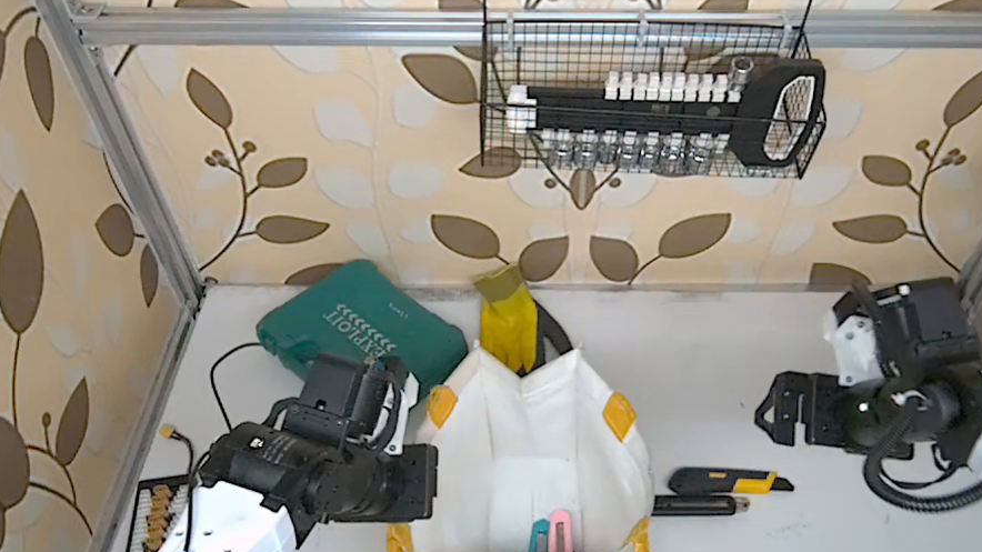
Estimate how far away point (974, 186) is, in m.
1.122
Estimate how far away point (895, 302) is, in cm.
64.3
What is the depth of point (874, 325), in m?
0.633
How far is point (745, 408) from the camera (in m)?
1.090
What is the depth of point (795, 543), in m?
0.977
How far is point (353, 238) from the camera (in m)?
1.194
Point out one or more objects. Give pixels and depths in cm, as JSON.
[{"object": "black socket set holder", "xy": [679, 119], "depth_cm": 86.0}]
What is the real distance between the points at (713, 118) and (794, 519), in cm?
48.7
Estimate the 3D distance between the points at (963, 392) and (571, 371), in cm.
39.4
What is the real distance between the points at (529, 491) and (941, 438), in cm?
52.3
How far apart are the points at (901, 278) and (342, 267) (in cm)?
84.1
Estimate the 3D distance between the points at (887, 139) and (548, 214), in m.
0.455
